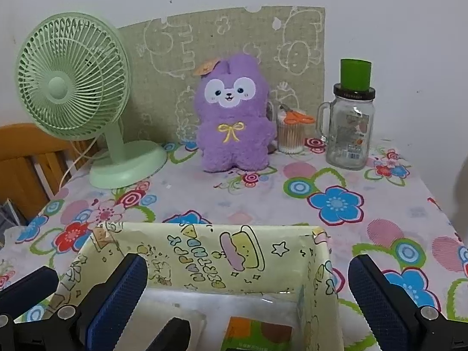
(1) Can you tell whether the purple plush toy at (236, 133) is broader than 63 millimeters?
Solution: yes
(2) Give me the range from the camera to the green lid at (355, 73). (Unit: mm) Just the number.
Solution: 362
